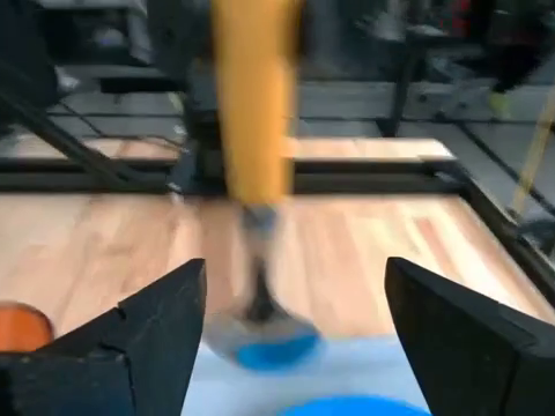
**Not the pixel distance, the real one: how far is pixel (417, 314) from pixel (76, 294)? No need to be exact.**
38 cm

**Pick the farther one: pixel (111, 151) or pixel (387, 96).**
Pixel (387, 96)

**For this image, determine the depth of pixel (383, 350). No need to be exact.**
32 cm

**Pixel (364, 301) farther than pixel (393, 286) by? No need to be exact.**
29 cm

